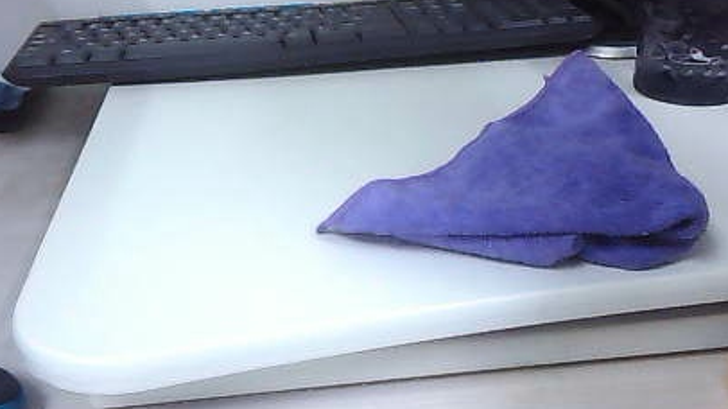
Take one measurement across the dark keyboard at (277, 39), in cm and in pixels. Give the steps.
True size ≈ 43.6 cm
Edge pixels: (15, 57), (590, 18)
Size in the image = √((590 - 15)² + (57 - 18)²) = 576 px
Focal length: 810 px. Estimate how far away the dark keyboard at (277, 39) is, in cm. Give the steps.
Distance from the camera = focal length · true size / size in the image = 810 · 43.6 / 576 = 61.3 cm
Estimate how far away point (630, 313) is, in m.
0.378
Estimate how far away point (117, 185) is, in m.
0.452
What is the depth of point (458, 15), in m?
0.663
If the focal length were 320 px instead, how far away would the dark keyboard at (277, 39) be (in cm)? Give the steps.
Distance from the camera = focal length · true size / size in the image = 320 · 43.6 / 576 = 24.2 cm
